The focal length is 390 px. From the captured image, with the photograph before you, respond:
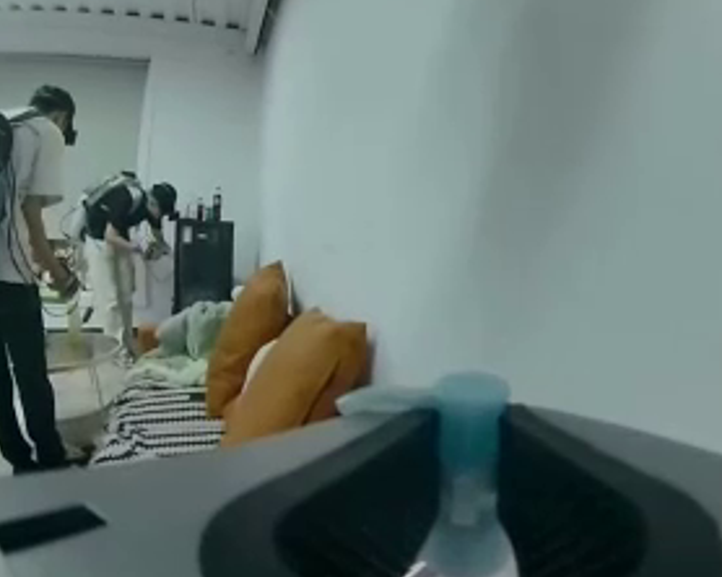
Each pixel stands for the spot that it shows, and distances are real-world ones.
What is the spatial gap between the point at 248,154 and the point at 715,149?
12.387ft

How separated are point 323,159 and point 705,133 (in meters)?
0.956

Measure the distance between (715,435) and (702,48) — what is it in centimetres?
24.2

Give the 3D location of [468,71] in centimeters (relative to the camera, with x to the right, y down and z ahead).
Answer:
(11.1, -24.1, 37.9)

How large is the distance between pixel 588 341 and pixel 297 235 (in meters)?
1.237

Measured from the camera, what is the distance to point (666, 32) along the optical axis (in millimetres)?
163

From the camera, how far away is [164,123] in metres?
3.340

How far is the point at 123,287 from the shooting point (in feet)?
9.498

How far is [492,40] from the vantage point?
334mm

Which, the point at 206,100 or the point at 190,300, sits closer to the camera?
the point at 190,300

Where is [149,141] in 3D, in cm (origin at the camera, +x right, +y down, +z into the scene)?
(-195.5, -121.5, 333.7)

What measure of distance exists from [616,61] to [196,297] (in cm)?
293.0

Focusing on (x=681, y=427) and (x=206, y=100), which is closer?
(x=681, y=427)

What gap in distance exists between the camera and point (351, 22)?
806 mm

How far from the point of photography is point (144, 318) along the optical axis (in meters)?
3.475

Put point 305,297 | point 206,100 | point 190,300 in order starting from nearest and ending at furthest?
point 305,297 → point 190,300 → point 206,100

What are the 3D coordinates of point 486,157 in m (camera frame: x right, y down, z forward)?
(0.123, -0.131, 0.362)

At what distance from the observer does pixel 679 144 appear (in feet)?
0.568

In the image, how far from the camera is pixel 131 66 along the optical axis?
3.315 metres

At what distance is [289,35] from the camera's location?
6.030ft

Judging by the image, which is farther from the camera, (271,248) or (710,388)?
(271,248)

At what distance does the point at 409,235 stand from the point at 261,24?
329.6cm

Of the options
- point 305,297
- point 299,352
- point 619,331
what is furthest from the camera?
point 305,297
